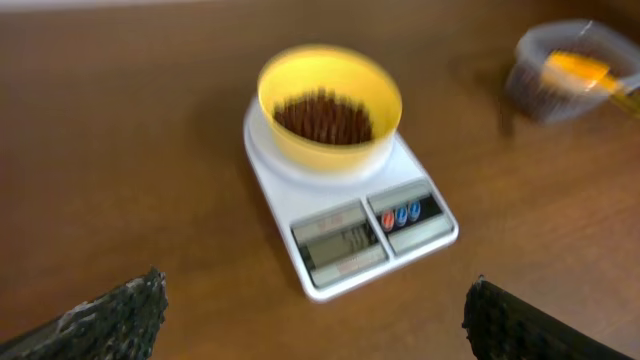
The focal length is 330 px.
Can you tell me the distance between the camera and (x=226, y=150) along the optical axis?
327 millimetres

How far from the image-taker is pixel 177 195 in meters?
0.290

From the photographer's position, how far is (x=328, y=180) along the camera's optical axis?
277 millimetres

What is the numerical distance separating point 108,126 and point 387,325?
1.053 feet

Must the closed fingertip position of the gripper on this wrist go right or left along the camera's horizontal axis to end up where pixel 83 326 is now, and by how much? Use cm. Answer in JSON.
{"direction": "left", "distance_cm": 4.6}

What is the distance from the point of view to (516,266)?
0.300m

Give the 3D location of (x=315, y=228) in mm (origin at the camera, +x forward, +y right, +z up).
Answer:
(268, -4, -39)

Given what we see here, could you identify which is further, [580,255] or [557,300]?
[580,255]

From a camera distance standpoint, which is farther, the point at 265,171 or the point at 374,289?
the point at 265,171

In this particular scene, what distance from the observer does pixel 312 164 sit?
0.860 feet

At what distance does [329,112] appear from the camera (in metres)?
0.302

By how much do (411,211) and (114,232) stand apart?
0.252 m

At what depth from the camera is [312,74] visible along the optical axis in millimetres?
312

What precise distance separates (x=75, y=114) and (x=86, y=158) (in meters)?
0.062

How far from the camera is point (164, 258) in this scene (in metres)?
0.256

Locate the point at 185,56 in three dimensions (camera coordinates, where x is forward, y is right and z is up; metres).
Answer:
(0.401, -0.167, 0.155)

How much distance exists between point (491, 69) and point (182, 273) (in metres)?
0.497

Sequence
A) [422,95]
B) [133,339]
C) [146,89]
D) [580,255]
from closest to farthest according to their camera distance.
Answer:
1. [133,339]
2. [580,255]
3. [146,89]
4. [422,95]

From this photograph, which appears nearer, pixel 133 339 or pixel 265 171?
pixel 133 339

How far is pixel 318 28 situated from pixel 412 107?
194mm

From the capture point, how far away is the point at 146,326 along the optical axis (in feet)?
0.281

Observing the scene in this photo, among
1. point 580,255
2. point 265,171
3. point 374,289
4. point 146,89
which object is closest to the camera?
point 374,289

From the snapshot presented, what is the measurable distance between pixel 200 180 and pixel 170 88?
13.5 cm

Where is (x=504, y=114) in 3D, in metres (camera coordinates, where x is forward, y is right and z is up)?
(0.427, 0.244, 0.088)

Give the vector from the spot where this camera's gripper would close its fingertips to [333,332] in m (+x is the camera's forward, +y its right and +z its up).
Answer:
(0.149, 0.011, -0.080)

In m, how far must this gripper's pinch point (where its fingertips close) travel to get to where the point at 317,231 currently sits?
0.172

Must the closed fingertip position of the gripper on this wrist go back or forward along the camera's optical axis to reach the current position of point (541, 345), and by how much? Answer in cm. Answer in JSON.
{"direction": "back", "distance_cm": 2.8}
